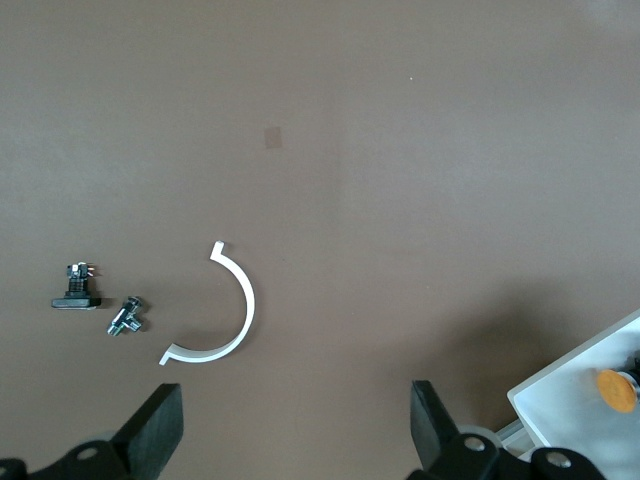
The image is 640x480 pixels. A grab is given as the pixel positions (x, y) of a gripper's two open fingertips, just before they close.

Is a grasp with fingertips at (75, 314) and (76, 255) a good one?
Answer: Yes

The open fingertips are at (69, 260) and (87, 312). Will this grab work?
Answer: Yes

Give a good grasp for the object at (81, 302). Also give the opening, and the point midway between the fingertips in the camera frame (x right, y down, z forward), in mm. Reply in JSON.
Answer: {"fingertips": [[60, 284], [103, 312]], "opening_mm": 71, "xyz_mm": [-343, 77, 547]}

